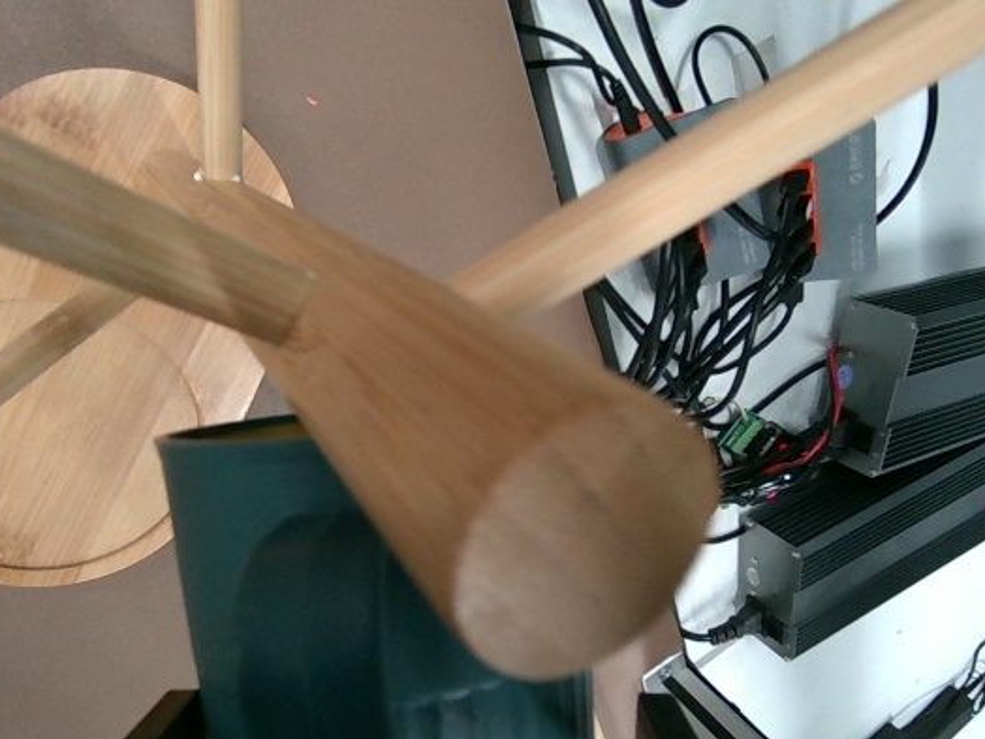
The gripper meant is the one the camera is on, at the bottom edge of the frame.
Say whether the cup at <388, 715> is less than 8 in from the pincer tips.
yes

